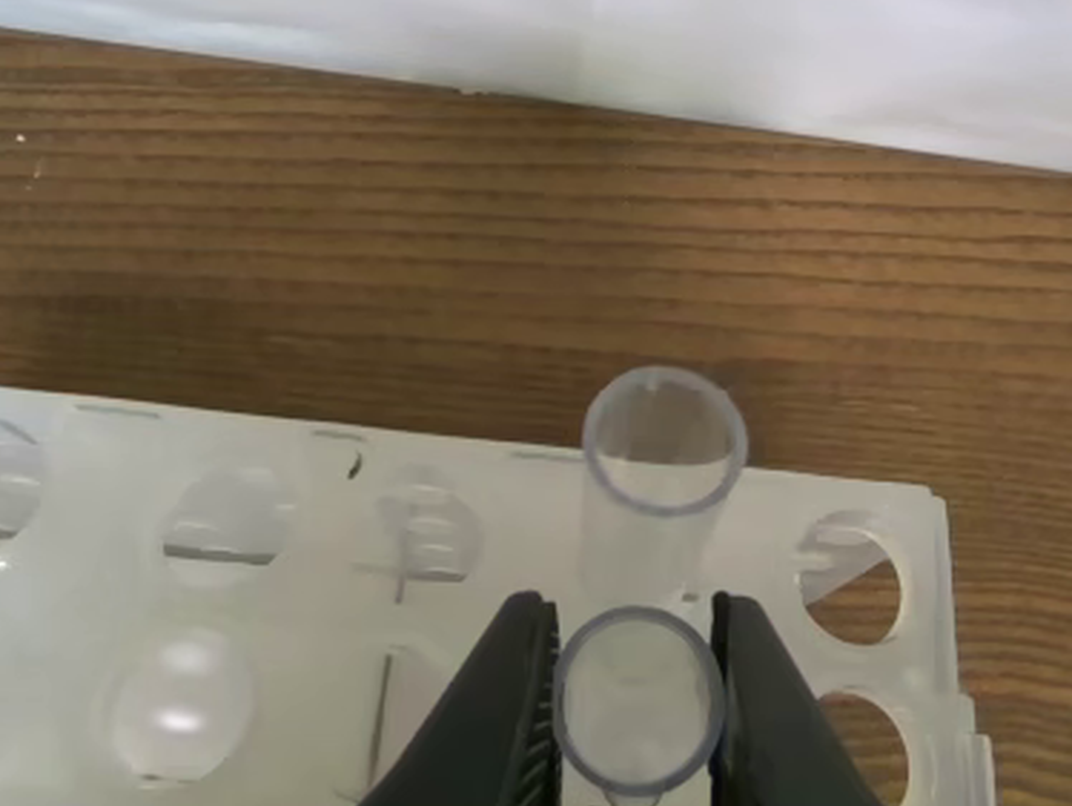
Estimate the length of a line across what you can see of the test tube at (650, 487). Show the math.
True size ≈ 1.6 cm
Edge pixels: (585, 486), (728, 489)
Size in the image = √((728 − 585)² + (489 − 486)²) = 143 px
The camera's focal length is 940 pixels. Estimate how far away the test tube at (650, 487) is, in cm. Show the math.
Distance = focal length × true size / size in the image = 940 × 1.6 / 143 = 10.5 cm
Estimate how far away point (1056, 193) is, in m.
0.290
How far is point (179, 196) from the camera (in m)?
0.251
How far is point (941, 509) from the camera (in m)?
0.141
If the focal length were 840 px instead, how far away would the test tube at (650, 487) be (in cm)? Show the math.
Distance = focal length × true size / size in the image = 840 × 1.6 / 143 = 9.4 cm
